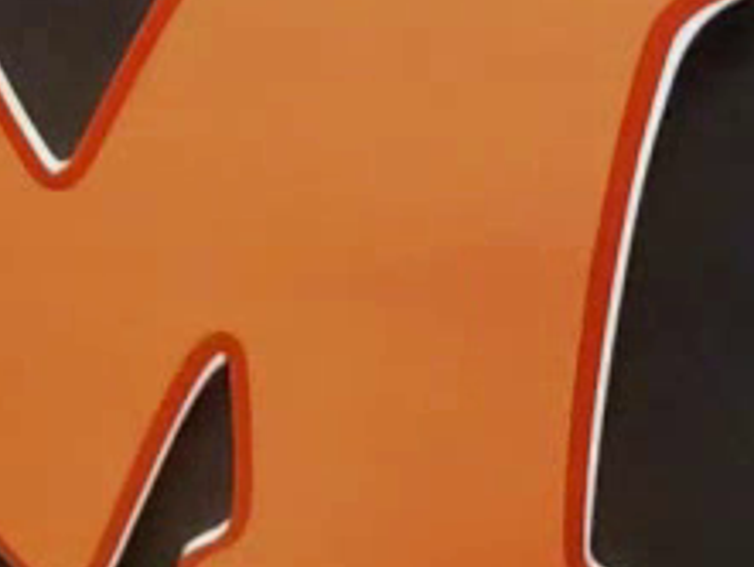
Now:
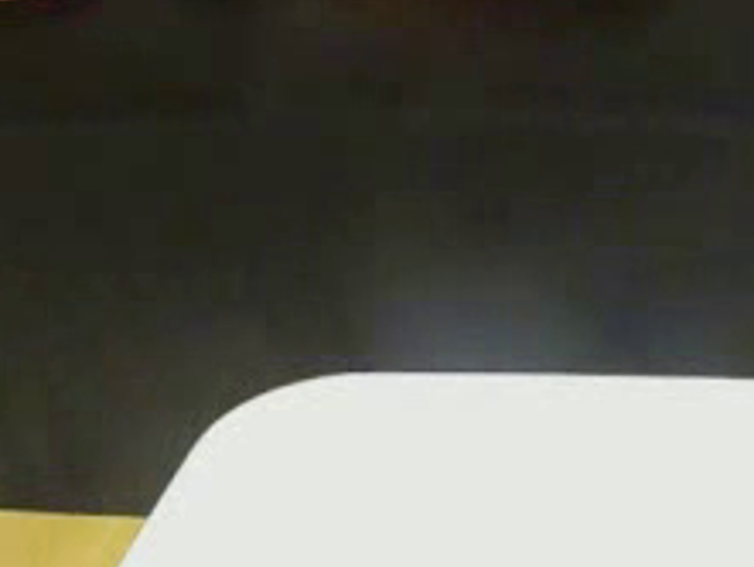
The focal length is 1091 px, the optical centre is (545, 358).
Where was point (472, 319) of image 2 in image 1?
out of view
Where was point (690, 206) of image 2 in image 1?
out of view
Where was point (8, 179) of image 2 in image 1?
out of view
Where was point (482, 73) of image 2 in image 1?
out of view
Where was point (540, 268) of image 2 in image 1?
out of view
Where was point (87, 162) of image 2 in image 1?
out of view
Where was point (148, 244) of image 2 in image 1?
out of view
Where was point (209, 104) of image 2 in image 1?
out of view
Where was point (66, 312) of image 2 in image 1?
out of view
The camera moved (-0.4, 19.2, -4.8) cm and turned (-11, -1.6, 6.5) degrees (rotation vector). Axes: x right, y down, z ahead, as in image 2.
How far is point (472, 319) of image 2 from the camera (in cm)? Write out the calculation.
Match in image 1: out of view, so can't triangulate
Depth ≈ 46.8 cm
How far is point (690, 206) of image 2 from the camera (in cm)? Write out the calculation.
Match in image 1: out of view, so can't triangulate
Depth ≈ 43.1 cm
